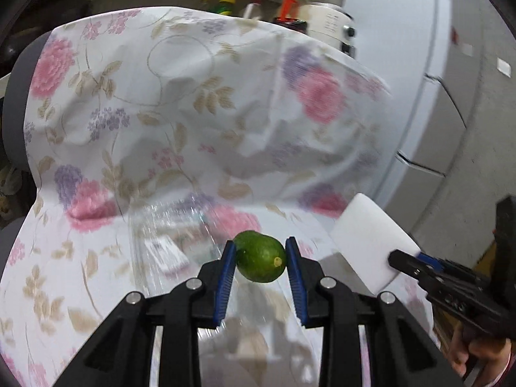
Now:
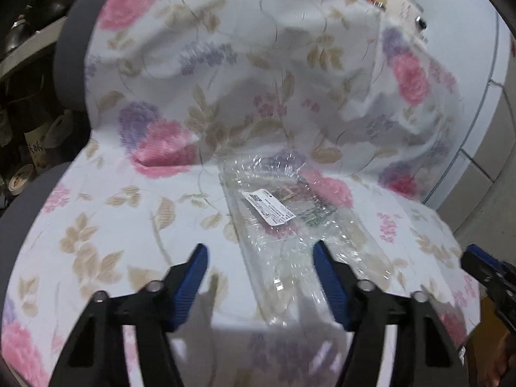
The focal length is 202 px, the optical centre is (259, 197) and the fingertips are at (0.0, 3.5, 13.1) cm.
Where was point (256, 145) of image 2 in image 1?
[163, 193]
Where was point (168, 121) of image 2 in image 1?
[89, 181]
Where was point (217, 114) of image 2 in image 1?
[123, 173]
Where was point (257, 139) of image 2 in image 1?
[164, 188]
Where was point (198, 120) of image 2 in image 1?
[110, 180]
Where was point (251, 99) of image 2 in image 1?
[149, 155]
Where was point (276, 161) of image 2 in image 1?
[182, 206]
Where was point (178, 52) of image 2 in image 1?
[87, 119]
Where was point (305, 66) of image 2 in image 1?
[194, 114]
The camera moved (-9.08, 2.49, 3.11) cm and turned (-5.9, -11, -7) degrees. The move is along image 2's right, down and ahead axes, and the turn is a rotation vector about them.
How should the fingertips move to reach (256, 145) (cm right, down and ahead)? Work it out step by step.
Same point in image 1: (163, 193)
Lens distortion: too large to triangulate
Depth ~ 30.5 cm
Right of the camera ~ -0.5 cm
Down from the camera ~ -8.1 cm
Offset = (right, down, depth) - fingertips = (-0.5, -8.1, 30.5) - (0.0, 3.5, 13.1) = (-0.5, -11.6, 17.4) cm
Between the fingers? no
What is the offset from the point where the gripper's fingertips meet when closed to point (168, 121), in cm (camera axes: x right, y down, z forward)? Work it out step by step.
Same point in image 1: (89, 181)
Lens distortion: noticeable, but triangulation still works here
Without the rotation = (89, 181) rotated by (5.9, 11, 7) degrees = (148, 147)
Parallax in y = 147 - 121 = 26 px
Pixels from centre = 147 - 197 = -50 px
Depth = (focal length * move down - pixels from centre * move ahead) / parallax = (202 * 2.49 - (-50) * 3.11) / 26 = (502.98 - (-155.5)) / 26 = 658.48 / 26 = 25.3 cm
Right of the camera ~ -13.0 cm
Down from the camera ~ -10.9 cm
Offset = (right, down, depth) - fingertips = (-13.0, -10.9, 25.3) - (0.0, 3.5, 13.1) = (-13.0, -14.4, 12.2) cm
Between the fingers? no
